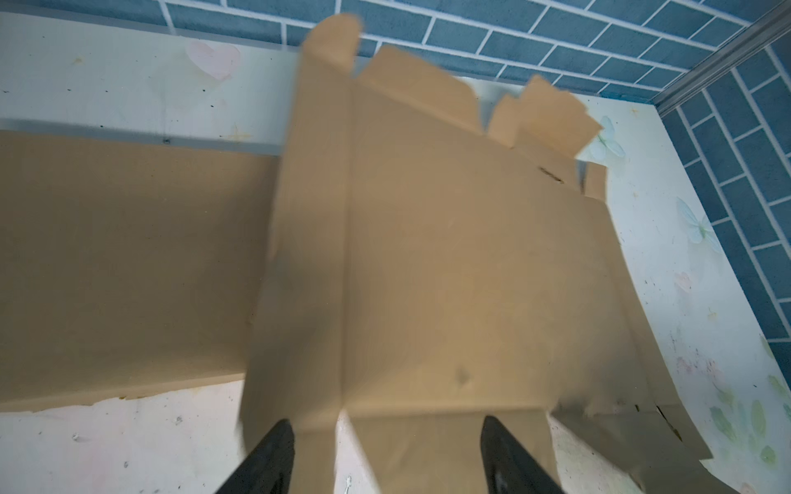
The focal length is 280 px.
left or right of the gripper, the box located at (449,256)? Tell me briefly.
I'm going with right.
Looking down the gripper's axis, how far ahead of the tips is the box located at (449,256)? Tell me briefly.
It's 5.6 inches.
